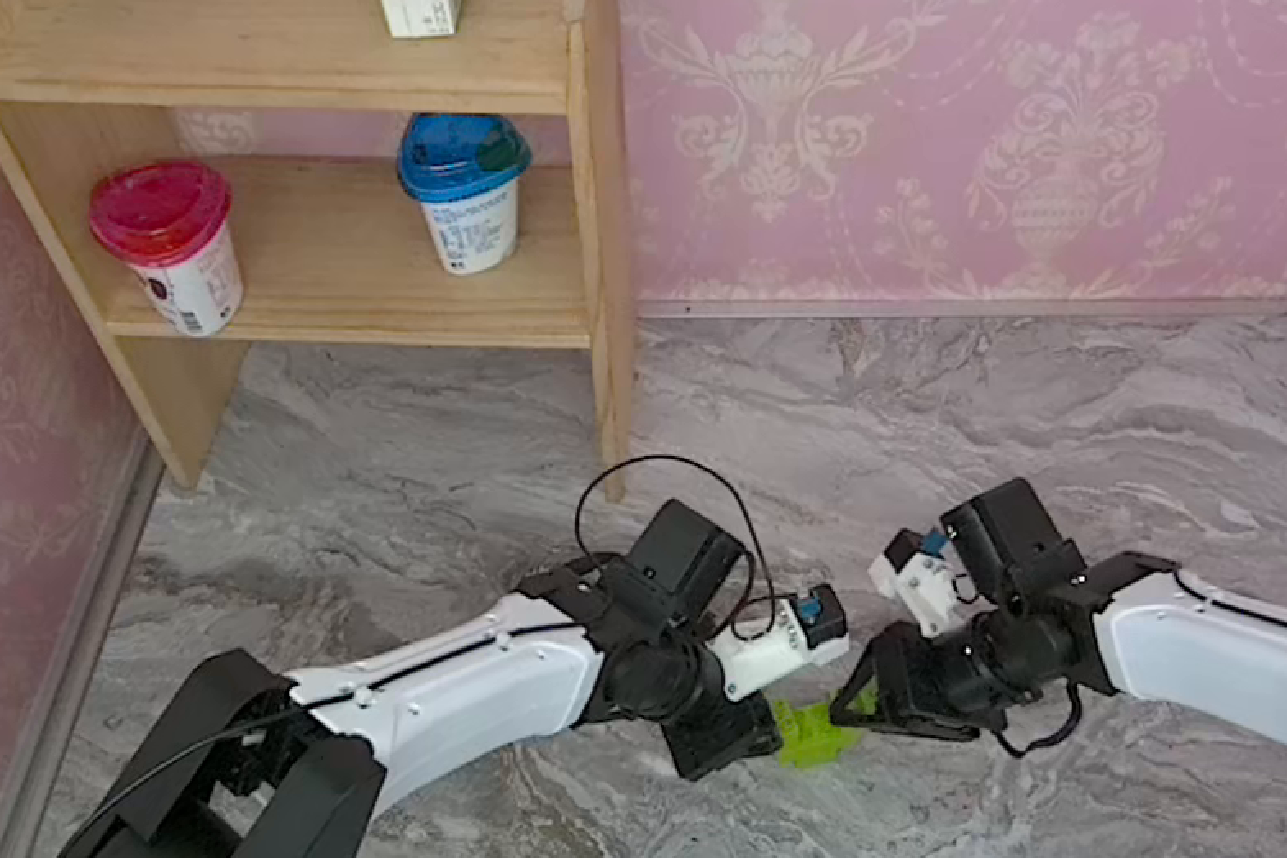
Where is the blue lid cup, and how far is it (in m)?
(468, 189), 0.881 m
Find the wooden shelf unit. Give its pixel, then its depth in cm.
(209, 184), 86.7 cm
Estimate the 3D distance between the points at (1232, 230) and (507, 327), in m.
0.73
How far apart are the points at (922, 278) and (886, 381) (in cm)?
13.3
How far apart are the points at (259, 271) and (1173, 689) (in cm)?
72.9
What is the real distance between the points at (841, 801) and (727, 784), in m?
0.09
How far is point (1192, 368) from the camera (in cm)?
118.4
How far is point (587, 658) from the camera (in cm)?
63.0
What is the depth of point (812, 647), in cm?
79.9
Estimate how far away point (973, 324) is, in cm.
122.2
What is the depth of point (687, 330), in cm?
121.9
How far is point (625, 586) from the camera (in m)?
0.73
